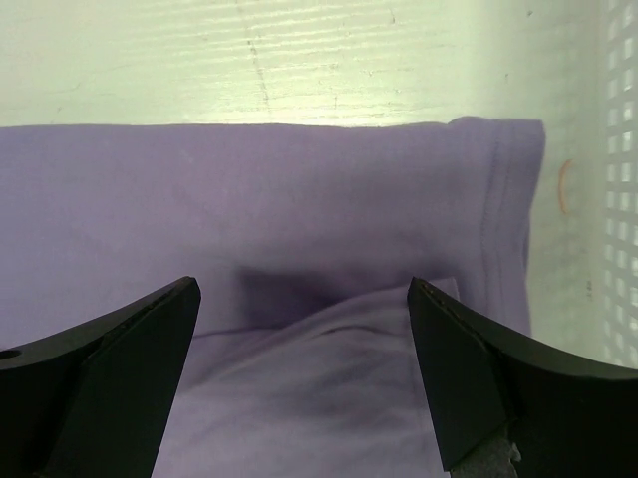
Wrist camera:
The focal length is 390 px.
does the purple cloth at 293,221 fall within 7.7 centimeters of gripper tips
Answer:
Yes.
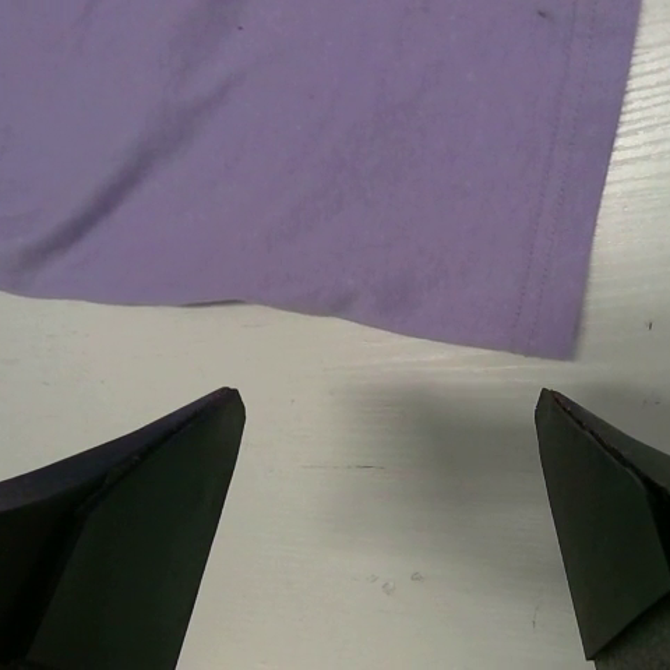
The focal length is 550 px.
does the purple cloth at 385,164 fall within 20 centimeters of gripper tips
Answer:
Yes.
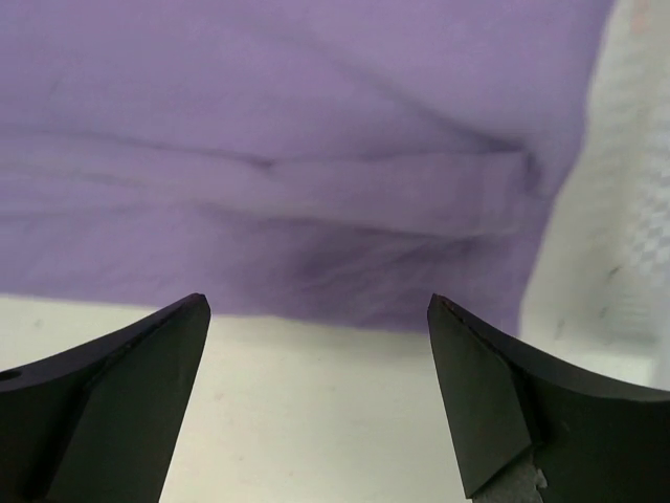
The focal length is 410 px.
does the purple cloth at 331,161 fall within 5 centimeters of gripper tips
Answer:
No.
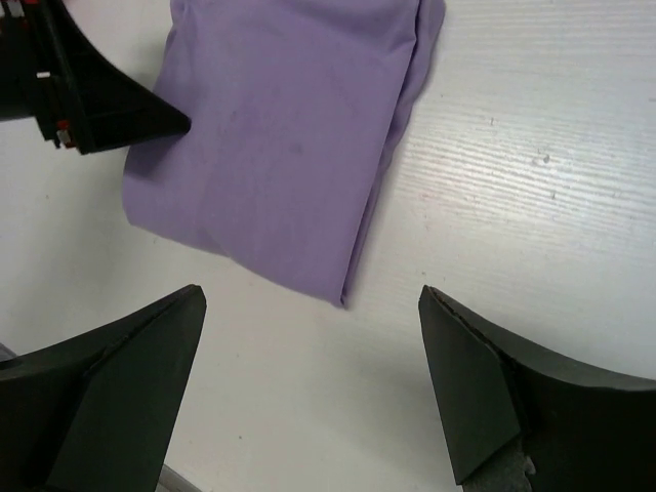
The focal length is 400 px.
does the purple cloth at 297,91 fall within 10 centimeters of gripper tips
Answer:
No.
